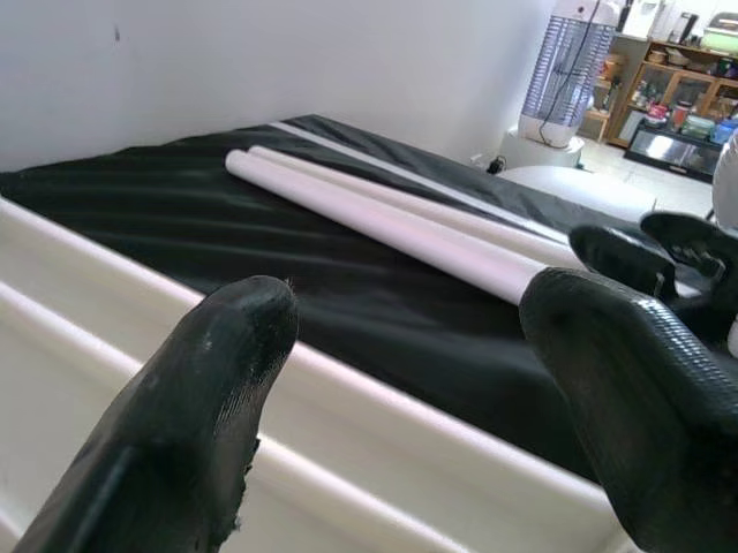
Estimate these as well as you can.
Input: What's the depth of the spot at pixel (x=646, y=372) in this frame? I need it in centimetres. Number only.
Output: 6.4
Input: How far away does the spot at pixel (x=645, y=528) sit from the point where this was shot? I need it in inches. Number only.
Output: 2.6
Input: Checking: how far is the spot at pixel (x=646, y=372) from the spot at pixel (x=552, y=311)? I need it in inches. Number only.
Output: 0.9
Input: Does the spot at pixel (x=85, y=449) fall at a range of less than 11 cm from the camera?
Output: Yep.
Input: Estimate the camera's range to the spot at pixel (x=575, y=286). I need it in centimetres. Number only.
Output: 8.4
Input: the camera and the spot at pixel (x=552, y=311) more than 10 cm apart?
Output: Nope.
